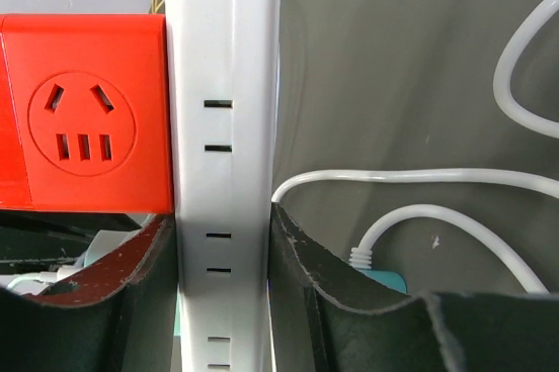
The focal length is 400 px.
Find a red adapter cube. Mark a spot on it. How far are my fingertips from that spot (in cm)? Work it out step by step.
Where the fingertips would meet: pixel (224, 211), depth ~ 14.9 cm
Red adapter cube: pixel (65, 91), depth ~ 11.4 cm
Forward = object depth - fingertip depth = 11.4 - 14.9 = -3.5 cm
Right of the fingertips ~ -4.5 cm
Down from the fingertips ~ -3.9 cm
Total distance = sqrt(forward**2 + right**2 + down**2) = sqrt((-3.5)**2 + (-4.5)**2 + (-3.9)**2) = 6.9 cm
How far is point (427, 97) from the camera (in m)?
0.232
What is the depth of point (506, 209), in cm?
18.9
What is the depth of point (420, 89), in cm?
23.7
